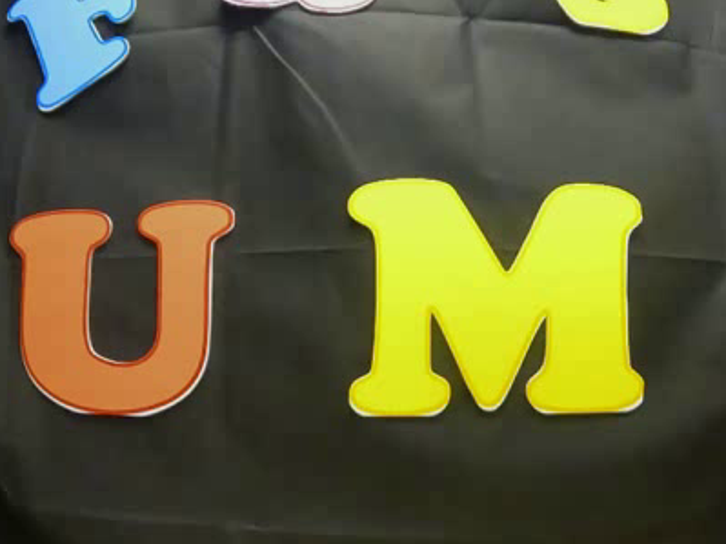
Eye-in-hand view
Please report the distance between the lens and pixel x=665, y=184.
Maybe 26.1 inches.
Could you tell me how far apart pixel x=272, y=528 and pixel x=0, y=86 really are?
It comes to 32.9 inches.
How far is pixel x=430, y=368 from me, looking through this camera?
That's 25.0 inches.
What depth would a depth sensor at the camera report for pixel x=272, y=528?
It's 24.3 inches away.
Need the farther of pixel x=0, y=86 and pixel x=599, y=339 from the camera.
Pixel x=0, y=86 is more distant.
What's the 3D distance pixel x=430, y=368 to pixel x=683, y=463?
I get 13.9 inches.
